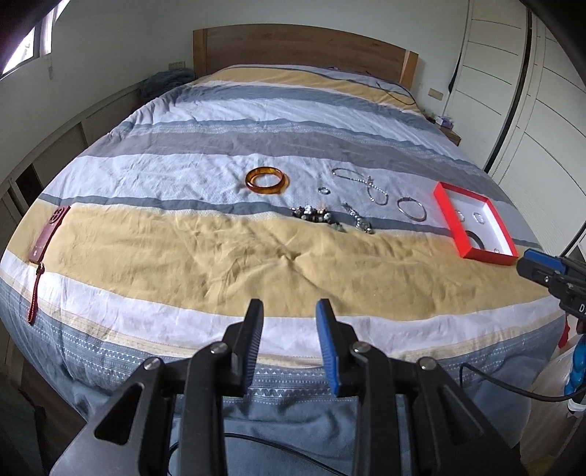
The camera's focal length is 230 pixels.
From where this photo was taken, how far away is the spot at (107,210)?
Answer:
Roughly 32.7 cm.
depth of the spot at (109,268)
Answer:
The spot at (109,268) sits about 26.0 cm away.
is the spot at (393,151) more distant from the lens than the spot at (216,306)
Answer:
yes
